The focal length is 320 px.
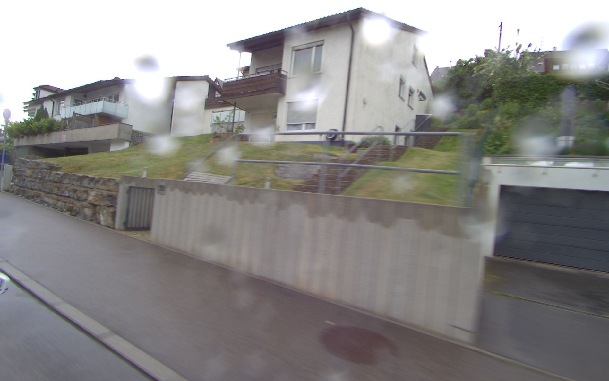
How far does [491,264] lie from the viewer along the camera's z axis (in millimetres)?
8074

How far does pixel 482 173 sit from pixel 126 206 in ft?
30.7

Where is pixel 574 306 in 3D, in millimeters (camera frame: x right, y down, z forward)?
(4294, 1770, 4950)

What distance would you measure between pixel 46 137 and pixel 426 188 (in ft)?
97.9

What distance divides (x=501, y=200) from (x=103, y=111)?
91.5 ft

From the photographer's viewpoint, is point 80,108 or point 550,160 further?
point 80,108

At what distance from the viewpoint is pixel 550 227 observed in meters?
9.06

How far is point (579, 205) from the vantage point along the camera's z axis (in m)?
8.76

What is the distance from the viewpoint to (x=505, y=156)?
954 cm

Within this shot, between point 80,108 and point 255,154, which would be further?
point 80,108

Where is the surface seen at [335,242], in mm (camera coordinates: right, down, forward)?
(445, 700, 4459)

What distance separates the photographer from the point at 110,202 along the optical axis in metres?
7.97

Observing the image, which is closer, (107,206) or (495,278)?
(495,278)

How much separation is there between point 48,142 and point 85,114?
3752 mm

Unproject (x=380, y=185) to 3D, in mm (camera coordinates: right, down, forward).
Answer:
(1547, -97, 6443)

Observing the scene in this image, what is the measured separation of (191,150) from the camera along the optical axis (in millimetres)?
13089

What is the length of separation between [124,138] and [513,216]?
18.8 meters

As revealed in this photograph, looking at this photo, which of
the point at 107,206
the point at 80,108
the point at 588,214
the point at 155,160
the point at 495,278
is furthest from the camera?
the point at 80,108

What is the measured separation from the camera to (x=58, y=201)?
10.3 m

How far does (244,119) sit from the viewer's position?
19.6 metres

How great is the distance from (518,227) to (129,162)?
13171 mm

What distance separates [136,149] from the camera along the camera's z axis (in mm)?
15968

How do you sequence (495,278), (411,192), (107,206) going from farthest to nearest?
(107,206), (495,278), (411,192)
